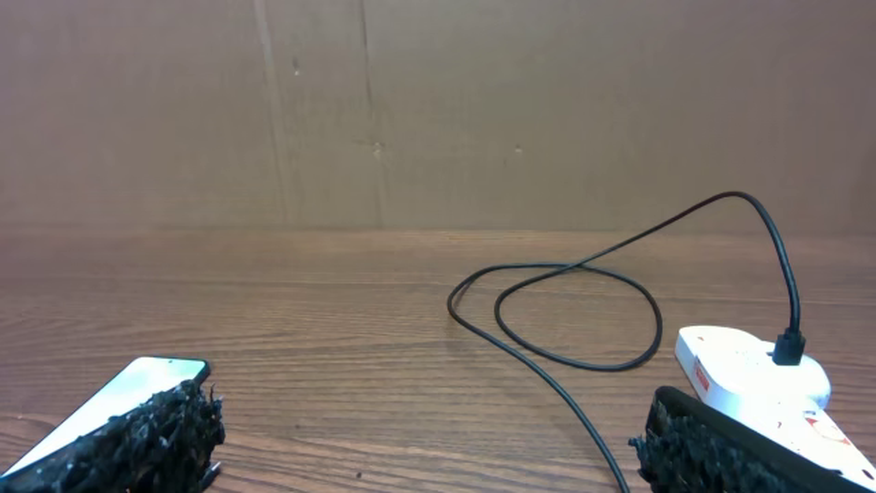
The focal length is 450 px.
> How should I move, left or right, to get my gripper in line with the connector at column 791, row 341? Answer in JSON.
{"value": "right"}
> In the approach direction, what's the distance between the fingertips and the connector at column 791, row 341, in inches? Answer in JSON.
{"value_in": 6.8}
